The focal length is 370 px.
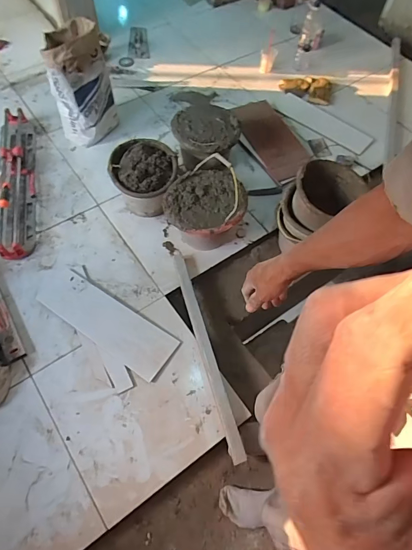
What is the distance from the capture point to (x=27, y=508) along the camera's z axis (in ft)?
3.313

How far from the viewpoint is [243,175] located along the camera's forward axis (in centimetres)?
177.9

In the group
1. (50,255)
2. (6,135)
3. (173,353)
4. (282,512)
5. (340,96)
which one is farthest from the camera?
(340,96)

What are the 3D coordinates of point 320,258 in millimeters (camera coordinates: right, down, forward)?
(160, -24, 513)

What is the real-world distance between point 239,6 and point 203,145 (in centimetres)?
155.2

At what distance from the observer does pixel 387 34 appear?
227.8 cm

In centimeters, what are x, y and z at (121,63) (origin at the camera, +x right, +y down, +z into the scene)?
(-49.3, -122.2, 211.8)

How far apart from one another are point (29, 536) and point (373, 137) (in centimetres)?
206.0

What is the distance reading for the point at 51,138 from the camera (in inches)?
70.31

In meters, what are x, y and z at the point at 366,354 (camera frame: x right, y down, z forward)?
(0.040, 0.020, 0.090)

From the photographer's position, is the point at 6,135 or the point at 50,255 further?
the point at 6,135

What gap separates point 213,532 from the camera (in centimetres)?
105.8

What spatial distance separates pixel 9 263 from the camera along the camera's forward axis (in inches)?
54.37

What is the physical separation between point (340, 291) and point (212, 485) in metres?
1.176

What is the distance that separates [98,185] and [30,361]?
0.804 metres

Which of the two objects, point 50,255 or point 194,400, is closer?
point 194,400

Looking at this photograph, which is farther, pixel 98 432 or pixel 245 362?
pixel 245 362

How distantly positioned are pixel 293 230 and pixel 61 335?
883 millimetres

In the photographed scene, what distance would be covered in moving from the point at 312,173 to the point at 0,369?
3.934ft

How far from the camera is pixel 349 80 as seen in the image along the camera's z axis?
2.060m

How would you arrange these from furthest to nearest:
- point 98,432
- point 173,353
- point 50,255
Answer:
1. point 50,255
2. point 173,353
3. point 98,432

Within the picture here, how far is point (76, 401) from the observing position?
1.149 m

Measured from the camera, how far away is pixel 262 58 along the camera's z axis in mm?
2035
